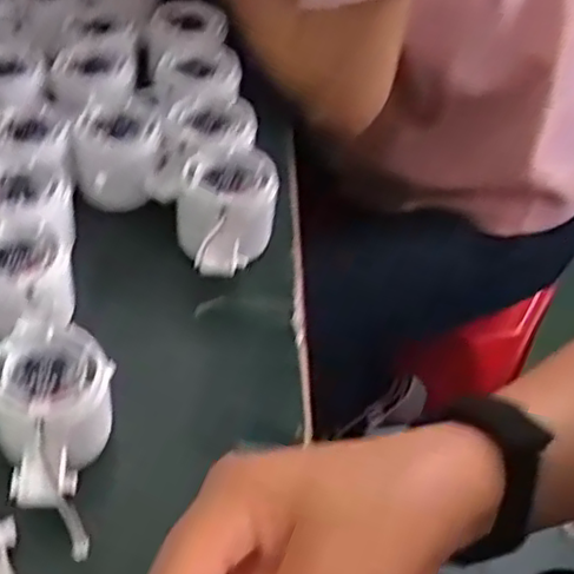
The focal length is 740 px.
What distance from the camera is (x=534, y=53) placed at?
0.700 m

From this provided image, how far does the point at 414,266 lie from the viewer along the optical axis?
799 mm

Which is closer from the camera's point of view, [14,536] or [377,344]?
[14,536]

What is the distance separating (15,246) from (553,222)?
0.534 metres

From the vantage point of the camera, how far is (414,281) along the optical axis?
2.671 ft

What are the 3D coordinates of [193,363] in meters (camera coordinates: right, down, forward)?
(-0.054, 0.044, 0.422)

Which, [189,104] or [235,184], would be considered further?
[189,104]

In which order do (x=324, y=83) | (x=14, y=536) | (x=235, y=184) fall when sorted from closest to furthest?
1. (x=14, y=536)
2. (x=235, y=184)
3. (x=324, y=83)

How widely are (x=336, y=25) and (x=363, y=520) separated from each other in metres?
0.407

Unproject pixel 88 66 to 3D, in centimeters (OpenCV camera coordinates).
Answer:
(-14.6, -16.1, 54.6)

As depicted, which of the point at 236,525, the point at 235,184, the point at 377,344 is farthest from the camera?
the point at 377,344

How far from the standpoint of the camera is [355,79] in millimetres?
618

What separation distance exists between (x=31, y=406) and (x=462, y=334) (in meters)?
0.635

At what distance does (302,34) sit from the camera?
570 mm

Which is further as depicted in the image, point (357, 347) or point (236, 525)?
point (357, 347)

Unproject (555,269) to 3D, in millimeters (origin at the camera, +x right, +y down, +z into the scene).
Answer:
(260, -13, 809)

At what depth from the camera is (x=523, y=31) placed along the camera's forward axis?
67.6 centimetres

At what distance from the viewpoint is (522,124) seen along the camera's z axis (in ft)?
2.491

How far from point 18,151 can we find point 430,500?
32.8cm

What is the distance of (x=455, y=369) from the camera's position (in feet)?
2.996

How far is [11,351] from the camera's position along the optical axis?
337 mm

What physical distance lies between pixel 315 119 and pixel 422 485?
443 mm
